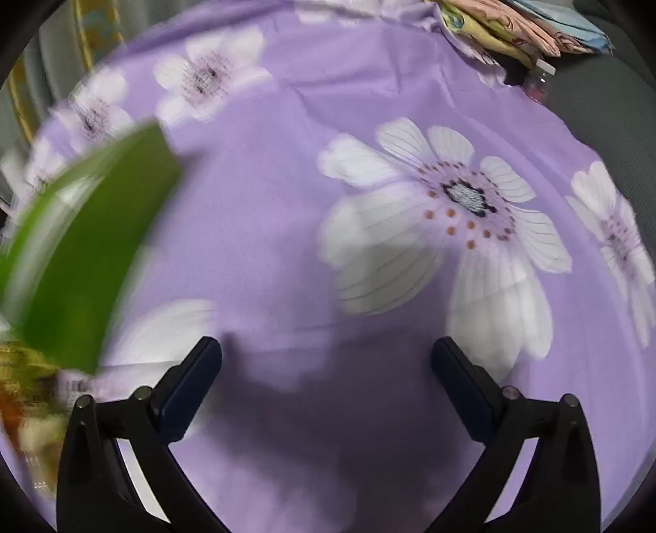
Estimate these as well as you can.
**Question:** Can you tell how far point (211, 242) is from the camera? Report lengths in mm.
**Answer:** Roughly 152 mm from the viewpoint.

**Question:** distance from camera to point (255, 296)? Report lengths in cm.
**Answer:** The camera is 13.1 cm from point (255, 296).

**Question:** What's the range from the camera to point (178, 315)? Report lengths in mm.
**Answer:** Close to 123 mm.

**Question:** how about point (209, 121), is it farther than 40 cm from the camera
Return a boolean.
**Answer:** False

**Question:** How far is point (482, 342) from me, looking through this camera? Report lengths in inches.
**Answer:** About 4.5 in from the camera.

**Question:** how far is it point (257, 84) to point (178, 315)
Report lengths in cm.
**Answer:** I get 34.9 cm.

